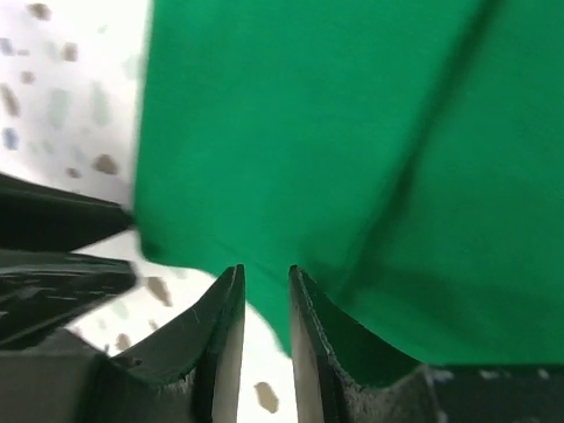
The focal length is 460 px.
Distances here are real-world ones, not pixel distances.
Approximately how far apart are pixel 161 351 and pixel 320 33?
4.00 inches

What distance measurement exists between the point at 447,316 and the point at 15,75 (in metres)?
0.24

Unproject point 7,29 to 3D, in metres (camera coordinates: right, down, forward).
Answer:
(-0.141, -0.093, 0.231)

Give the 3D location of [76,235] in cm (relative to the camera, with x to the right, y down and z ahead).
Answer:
(-9.1, 1.1, 19.9)

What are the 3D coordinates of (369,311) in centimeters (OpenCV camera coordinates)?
(3.0, 3.4, 15.8)

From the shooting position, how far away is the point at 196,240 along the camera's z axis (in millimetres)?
195

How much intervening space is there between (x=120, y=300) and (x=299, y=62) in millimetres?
185

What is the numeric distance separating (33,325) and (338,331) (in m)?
0.13

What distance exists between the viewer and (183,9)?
0.527 feet

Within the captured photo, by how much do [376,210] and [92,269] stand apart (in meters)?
0.10

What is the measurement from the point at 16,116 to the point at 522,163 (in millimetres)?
256

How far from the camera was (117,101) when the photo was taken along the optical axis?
20.4 centimetres

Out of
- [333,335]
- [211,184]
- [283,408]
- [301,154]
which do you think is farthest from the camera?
[283,408]

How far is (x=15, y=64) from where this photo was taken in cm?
23.9

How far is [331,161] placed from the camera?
0.484ft

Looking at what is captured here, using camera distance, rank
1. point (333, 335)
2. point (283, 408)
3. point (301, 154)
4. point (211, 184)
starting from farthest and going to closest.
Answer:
1. point (283, 408)
2. point (211, 184)
3. point (301, 154)
4. point (333, 335)

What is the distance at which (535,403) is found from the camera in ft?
0.10

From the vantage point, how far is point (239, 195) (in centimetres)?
17.4

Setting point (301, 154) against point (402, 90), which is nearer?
point (402, 90)

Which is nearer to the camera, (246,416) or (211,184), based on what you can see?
(211,184)

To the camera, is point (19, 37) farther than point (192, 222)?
Yes

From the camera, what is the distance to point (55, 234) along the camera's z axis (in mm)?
195

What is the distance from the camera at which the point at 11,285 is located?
0.15 metres
